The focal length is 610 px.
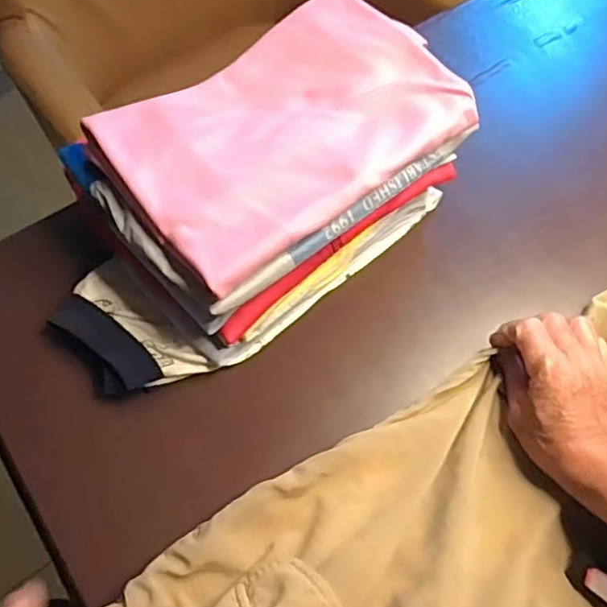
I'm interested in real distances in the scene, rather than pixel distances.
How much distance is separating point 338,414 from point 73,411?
221 millimetres

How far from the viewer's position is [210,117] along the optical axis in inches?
20.74

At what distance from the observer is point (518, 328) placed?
47.8 cm

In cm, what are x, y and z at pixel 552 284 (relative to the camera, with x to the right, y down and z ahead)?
(23.5, -1.8, 56.2)

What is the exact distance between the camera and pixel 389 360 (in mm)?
545

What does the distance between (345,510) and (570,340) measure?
0.728ft

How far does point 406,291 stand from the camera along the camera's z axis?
0.57 metres

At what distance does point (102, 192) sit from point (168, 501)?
0.26 metres

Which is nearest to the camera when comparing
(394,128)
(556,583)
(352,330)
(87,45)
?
(556,583)

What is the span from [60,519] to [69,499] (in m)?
0.01

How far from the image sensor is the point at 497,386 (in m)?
0.51

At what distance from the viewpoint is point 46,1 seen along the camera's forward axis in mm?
978

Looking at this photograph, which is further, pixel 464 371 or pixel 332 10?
pixel 332 10

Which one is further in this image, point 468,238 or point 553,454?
point 468,238

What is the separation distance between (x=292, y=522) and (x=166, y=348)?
17.7 cm

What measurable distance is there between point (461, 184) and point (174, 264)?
307mm

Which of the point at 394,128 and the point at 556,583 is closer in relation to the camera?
the point at 556,583

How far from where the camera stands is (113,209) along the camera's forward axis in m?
0.50

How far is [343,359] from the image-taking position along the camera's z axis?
545 millimetres

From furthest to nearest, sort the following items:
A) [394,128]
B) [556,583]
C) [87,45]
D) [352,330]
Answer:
[87,45] > [352,330] > [394,128] > [556,583]

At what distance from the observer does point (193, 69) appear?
3.860ft

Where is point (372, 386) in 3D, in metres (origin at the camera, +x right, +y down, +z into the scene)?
(0.061, 0.073, 0.534)

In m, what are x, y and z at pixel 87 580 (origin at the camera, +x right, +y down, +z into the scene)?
(-0.160, 0.206, 0.460)
